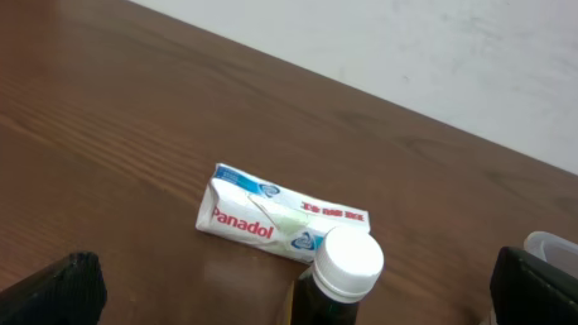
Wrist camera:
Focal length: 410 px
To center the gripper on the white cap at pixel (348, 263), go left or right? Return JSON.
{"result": "right"}
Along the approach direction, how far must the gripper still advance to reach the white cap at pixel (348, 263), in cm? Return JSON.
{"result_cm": 6.6}
